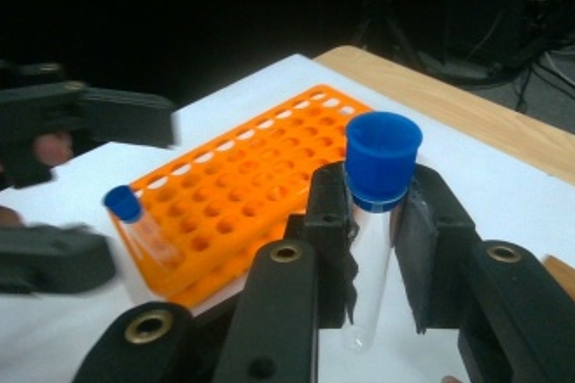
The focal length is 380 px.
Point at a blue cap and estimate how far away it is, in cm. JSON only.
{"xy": [383, 135], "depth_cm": 6.8}
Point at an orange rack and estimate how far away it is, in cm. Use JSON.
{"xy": [221, 196], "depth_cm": 30.5}
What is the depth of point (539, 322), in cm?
5.2
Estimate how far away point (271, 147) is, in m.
0.344
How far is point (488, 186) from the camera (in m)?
0.345
